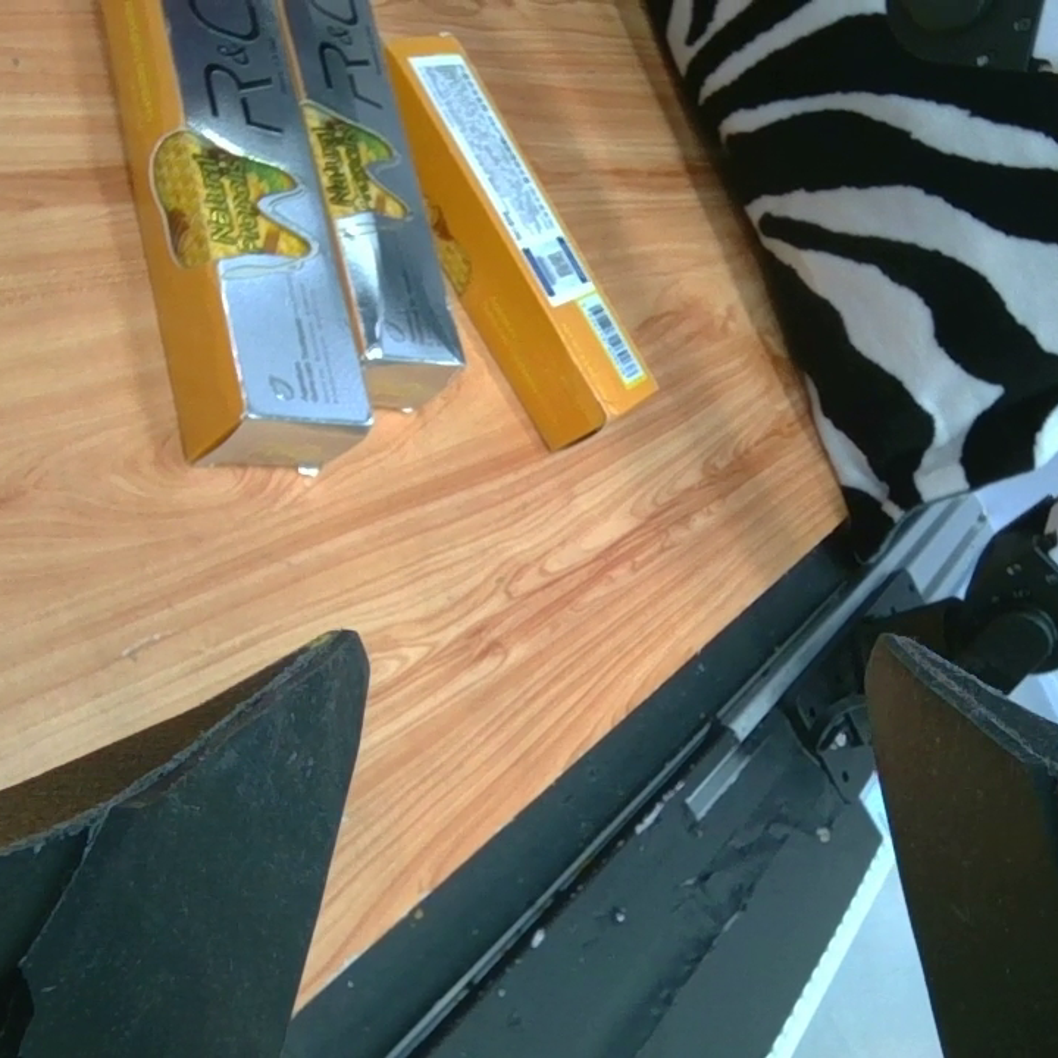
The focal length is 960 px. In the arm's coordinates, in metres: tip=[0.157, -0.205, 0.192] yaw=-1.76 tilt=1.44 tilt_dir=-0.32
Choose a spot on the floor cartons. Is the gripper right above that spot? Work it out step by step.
Floor cartons: at (331, 197)
Where the gripper would land: (150, 836)
Gap right in the picture ≈ -0.006 m (as if seen from straight overhead; perspective puts the point's pixel right of the landing spot)
Gap up in the picture ≈ 0.219 m
Picture right, in the arm's axes = (cos(yaw), sin(yaw)) = (cos(-1.76), sin(-1.76)) = (-0.188, -0.982)
Picture up, in the arm's axes = (-sin(yaw), cos(yaw)) = (0.982, -0.188)
Move = gap right × picture right + gap up × picture up = -0.006 × (-0.188, -0.982) + 0.219 × (0.982, -0.188) = (0.216, -0.035) m
Goal = tip + move = (0.157, -0.205) + (0.216, -0.035) = (0.373, -0.240) m
Distance to move = √(0.216² + (-0.035)²) = 0.219 m
Lined up (within 0.02 m)? 0.219 ≥ 0.02, so no
